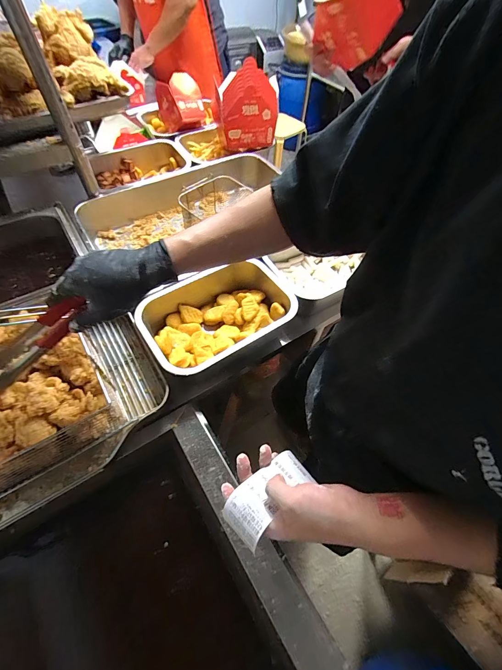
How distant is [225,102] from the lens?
87.1 centimetres

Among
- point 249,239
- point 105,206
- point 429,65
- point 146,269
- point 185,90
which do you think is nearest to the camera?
point 429,65

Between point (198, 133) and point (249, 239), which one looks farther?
point (198, 133)

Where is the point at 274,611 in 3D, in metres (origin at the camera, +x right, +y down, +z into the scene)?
(0.033, 0.393, 0.440)

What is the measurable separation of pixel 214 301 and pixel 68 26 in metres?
0.850

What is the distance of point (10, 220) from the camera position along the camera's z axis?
0.688 m

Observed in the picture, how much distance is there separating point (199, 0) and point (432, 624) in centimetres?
244.9

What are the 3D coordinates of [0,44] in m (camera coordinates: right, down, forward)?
(-0.595, -0.688, 0.733)

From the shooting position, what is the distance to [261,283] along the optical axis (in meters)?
0.735

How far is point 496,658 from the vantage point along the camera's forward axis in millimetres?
731

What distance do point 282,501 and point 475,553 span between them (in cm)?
18.4

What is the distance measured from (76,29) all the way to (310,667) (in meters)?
1.471

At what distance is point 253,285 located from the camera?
75.5 cm

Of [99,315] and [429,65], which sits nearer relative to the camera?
[429,65]

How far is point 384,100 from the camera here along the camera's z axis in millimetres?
256

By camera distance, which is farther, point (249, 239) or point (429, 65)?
point (249, 239)

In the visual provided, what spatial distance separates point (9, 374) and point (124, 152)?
895 mm

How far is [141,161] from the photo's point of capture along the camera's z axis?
3.430 feet

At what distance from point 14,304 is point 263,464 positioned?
521 millimetres

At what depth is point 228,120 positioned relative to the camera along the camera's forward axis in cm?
90.8

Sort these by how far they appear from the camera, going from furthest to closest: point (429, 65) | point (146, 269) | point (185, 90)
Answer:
point (185, 90) > point (146, 269) > point (429, 65)

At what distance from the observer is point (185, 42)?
133.8cm

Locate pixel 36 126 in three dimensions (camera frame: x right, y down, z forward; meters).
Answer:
(-0.510, -0.496, 0.734)
